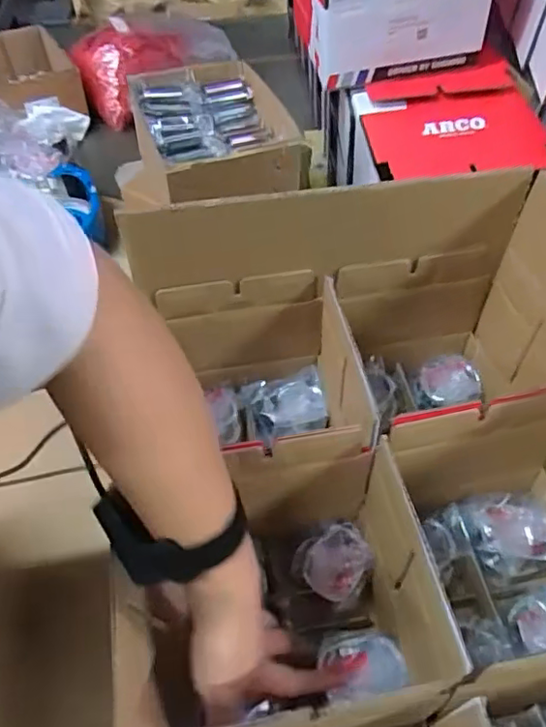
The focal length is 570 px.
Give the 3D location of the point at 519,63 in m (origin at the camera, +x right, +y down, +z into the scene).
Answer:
(0.265, -0.324, 0.617)

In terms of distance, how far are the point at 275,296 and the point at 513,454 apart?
265 millimetres

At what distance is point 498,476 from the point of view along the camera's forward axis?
1.768 feet

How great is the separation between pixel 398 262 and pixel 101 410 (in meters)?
0.365

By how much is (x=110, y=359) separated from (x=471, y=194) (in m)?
0.376

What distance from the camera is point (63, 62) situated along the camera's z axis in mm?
907

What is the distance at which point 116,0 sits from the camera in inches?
63.63

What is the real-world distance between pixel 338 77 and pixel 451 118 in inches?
4.98

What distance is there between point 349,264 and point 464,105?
224 millimetres

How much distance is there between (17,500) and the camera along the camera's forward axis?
536 millimetres

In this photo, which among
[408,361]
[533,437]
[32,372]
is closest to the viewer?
[32,372]

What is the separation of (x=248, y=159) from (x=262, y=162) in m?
0.021

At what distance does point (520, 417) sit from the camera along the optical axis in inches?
18.77

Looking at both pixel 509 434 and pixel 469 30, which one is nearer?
pixel 509 434

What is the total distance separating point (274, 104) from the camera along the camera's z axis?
0.691 meters

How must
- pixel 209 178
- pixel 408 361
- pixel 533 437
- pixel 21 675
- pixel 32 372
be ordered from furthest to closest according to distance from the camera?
pixel 408 361
pixel 209 178
pixel 533 437
pixel 21 675
pixel 32 372

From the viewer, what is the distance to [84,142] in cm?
92.9

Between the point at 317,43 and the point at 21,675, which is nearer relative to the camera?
the point at 21,675

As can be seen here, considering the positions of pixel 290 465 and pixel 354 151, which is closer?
pixel 290 465

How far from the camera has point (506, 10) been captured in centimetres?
63.7

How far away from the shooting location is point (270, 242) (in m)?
0.515

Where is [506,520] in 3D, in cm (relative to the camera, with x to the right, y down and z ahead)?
(22.8, 15.3, 55.9)

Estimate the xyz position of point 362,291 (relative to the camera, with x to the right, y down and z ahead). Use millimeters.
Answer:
(89, -72, 573)
